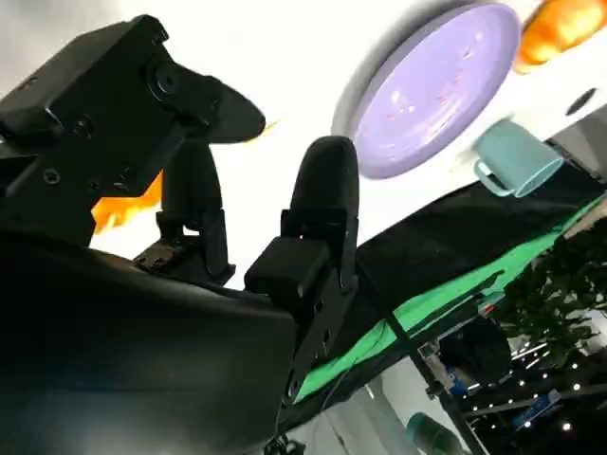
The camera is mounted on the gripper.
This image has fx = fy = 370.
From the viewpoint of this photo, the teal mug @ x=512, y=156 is 51.4 cm away.
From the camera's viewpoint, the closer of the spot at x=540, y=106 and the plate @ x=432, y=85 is the plate @ x=432, y=85.
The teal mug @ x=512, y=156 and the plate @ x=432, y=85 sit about 22.2 cm from each other.
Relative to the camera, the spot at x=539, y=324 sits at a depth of 372.8 cm.
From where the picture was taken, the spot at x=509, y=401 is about 485.9 cm away.
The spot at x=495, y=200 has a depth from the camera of 99.4 cm.
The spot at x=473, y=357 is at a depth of 305.0 cm.
